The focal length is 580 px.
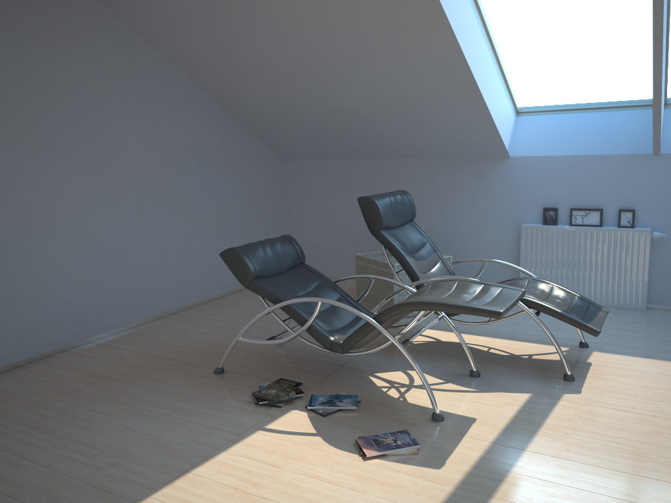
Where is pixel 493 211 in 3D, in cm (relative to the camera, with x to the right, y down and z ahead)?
(171, -44, 632)

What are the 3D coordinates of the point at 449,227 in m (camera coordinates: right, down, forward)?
(1.30, -0.27, 6.60)

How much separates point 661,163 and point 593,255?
1.05m

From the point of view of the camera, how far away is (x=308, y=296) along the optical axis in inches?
169

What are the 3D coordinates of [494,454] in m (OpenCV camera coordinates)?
(0.84, 1.08, 3.08)

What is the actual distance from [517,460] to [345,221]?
4568 millimetres

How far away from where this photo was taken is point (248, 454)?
3.16 meters

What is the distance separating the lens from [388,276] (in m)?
5.78

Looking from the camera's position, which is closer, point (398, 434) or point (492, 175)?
point (398, 434)

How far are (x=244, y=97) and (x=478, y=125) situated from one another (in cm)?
243

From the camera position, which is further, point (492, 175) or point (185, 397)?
point (492, 175)

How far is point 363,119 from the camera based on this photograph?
6038 millimetres

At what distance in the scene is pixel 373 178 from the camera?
6978 millimetres

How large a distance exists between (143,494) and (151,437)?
0.58 meters

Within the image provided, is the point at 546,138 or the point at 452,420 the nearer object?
the point at 452,420

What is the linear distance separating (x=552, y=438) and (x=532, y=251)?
3.13 metres

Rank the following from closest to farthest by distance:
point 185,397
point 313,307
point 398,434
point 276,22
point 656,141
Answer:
point 398,434
point 185,397
point 313,307
point 276,22
point 656,141

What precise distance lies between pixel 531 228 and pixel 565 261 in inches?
18.6

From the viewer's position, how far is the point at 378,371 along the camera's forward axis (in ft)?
14.1

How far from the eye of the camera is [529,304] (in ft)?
13.5

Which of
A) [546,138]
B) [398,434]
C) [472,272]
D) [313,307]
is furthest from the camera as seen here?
[472,272]

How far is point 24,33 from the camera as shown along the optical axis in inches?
176

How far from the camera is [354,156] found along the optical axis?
697 cm
